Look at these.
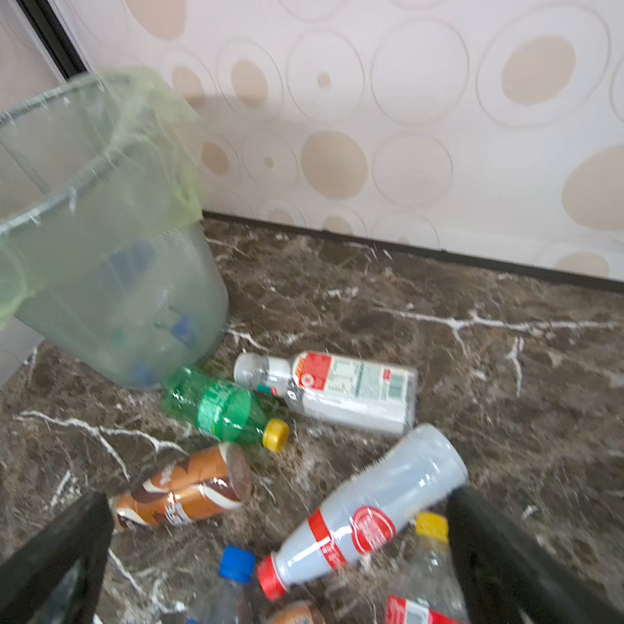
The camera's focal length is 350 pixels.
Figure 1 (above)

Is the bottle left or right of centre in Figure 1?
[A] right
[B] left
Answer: A
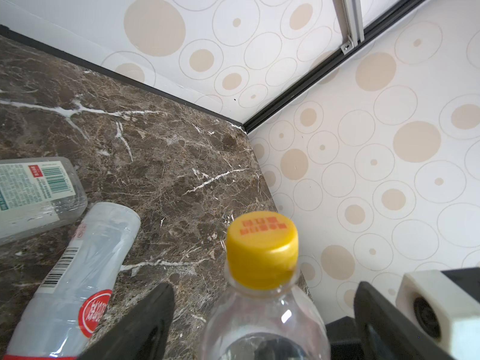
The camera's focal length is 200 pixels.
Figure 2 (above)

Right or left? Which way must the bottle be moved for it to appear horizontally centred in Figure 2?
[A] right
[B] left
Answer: A
